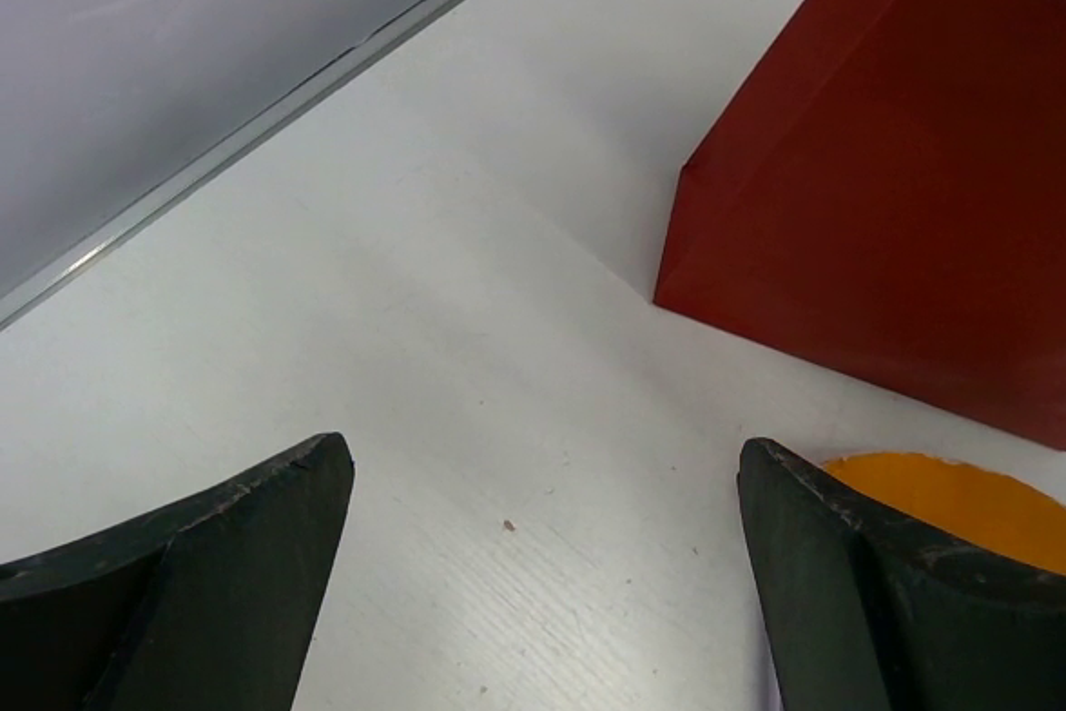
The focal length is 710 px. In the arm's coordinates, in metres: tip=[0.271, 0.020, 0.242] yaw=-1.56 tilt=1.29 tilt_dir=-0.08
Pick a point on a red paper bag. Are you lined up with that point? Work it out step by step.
Red paper bag: at (916, 207)
Going straight down, the gripper lands at: (419, 575)
Error right in the picture ≈ 0.192 m
Error up in the picture ≈ 0.149 m
Picture right, in the arm's axes = (cos(yaw), sin(yaw)) = (cos(-1.56), sin(-1.56)) = (0.011, -1.000)
Picture up, in the arm's axes = (-sin(yaw), cos(yaw)) = (1.000, 0.011)
Move = error right * picture right + error up * picture up = 0.192 * (0.011, -1.000) + 0.149 * (1.000, 0.011) = (0.151, -0.190) m
Goal = tip + move = (0.271, 0.020) + (0.151, -0.190) = (0.422, -0.170) m
Length of the move = sqrt(0.151^2 + (-0.190)^2) = 0.243 m
Lined up (within 0.02 m)? 0.243 >= 0.02, so no
